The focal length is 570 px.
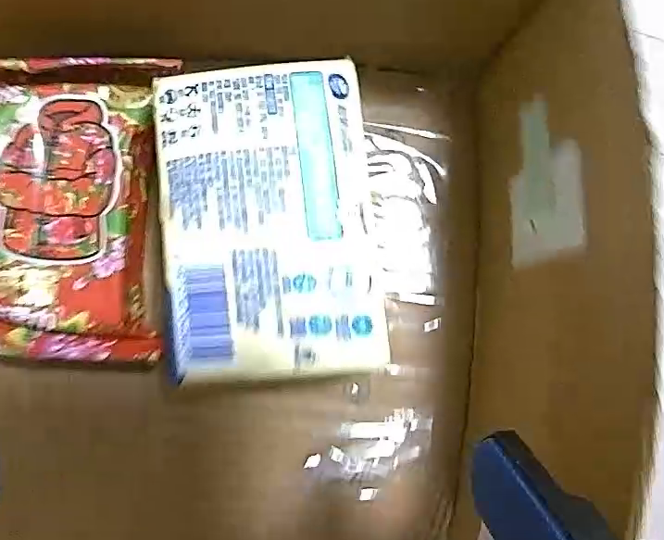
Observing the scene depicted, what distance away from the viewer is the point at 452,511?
7.33 inches

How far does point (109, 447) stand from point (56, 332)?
0.146ft

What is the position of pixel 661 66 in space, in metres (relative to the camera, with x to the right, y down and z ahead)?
(0.730, -0.426, 1.032)

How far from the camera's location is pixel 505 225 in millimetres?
174

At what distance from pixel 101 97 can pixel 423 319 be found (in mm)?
137

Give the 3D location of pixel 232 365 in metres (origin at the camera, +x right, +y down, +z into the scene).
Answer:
(-0.025, 0.024, 0.141)

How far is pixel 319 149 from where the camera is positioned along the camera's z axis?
0.480 ft

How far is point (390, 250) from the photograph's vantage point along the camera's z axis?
0.20 m

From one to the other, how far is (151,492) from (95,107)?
0.452 ft

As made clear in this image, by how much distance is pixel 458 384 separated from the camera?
7.52 inches

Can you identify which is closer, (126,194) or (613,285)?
(613,285)

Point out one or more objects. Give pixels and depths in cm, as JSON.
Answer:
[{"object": "tissue pack", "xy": [270, 217], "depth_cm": 14.3}, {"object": "snack bag", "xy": [57, 207], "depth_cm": 18.0}]

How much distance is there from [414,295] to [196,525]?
109 mm

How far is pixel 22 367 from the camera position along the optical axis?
181 mm

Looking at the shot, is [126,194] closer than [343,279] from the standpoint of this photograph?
No

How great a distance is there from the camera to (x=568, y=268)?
134mm

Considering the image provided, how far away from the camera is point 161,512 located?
180 mm

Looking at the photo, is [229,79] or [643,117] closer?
[643,117]
